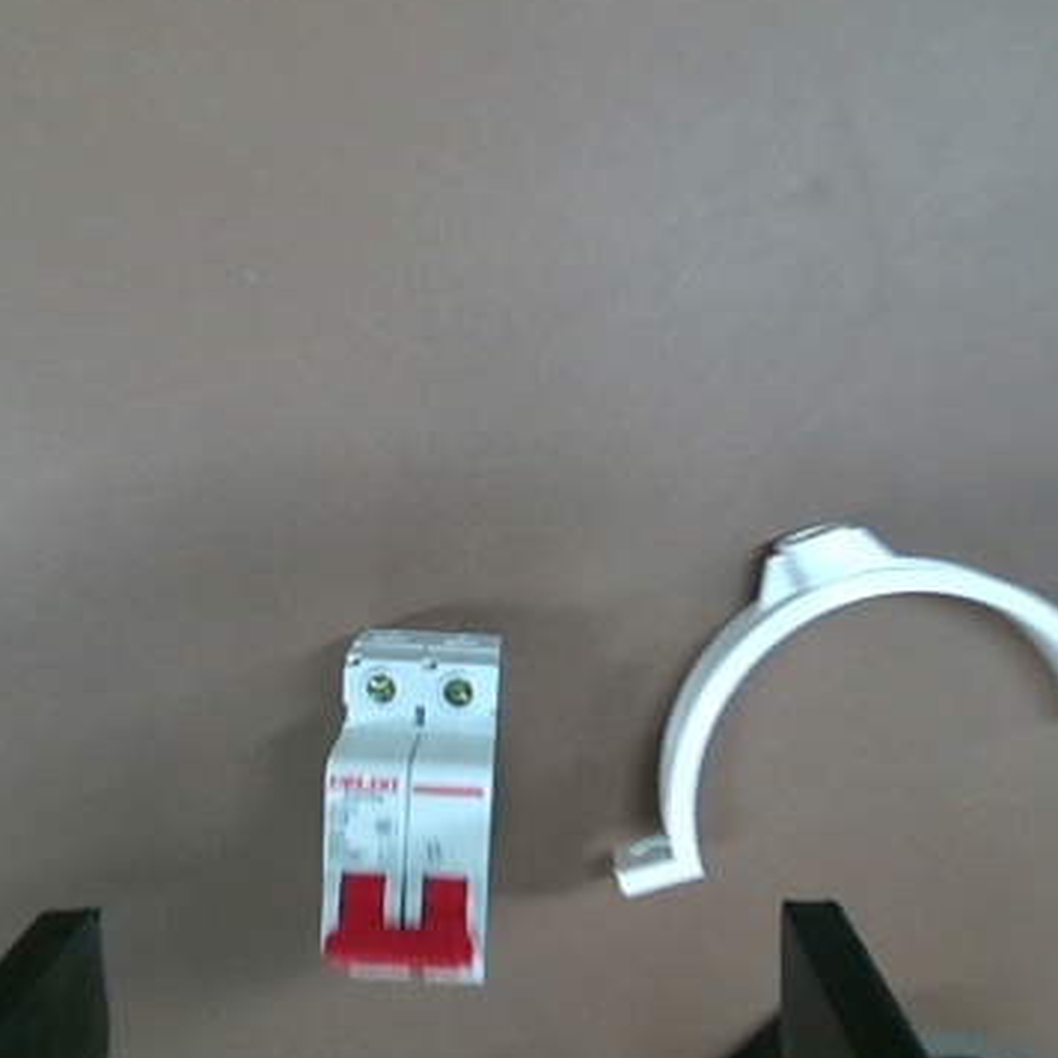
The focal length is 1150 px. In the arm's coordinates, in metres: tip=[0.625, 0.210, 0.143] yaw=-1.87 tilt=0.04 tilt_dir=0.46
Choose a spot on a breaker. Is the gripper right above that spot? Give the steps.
Breaker: at (408, 768)
Spot straight below the gripper: (478, 732)
Error right in the image ≈ -0.015 m
Error up in the image ≈ -0.005 m
Image right, in the arm's axes = (cos(yaw), sin(yaw)) = (cos(-1.87), sin(-1.87)) = (-0.295, -0.956)
Image up, in the arm's axes = (-sin(yaw), cos(yaw)) = (0.956, -0.295)
Move = error right × image right + error up × image up = -0.015 × (-0.295, -0.956) + (-0.005) × (0.956, -0.295) = (0.000, 0.016) m
Target = tip + move = (0.625, 0.210) + (0.000, 0.016) = (0.625, 0.226) m
Distance to move = √(0.000² + 0.016²) = 0.016 m
Lined up (within 0.02 m)? 0.016 < 0.02, so yes
